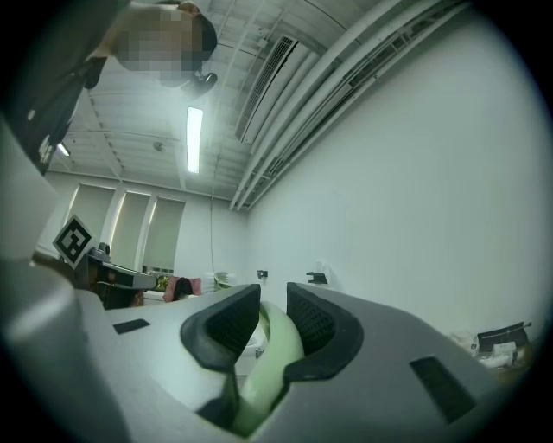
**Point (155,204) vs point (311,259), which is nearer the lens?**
Point (311,259)

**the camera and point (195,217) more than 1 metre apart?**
Yes

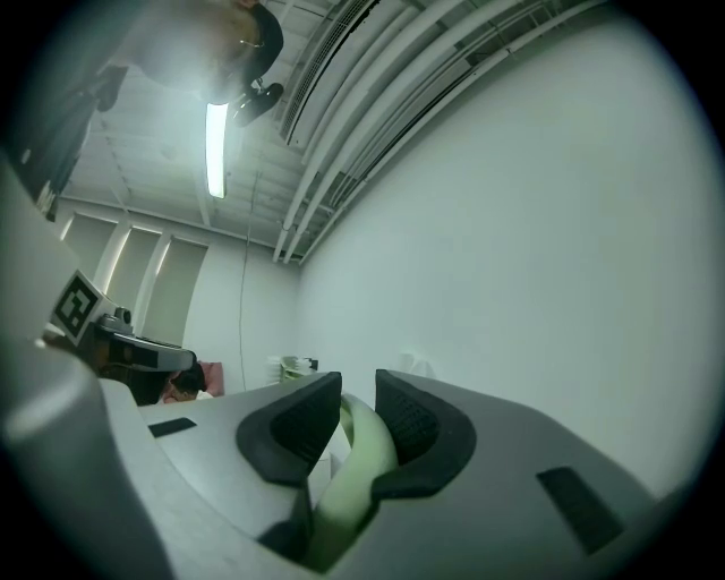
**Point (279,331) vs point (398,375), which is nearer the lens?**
Point (398,375)

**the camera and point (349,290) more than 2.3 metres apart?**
No

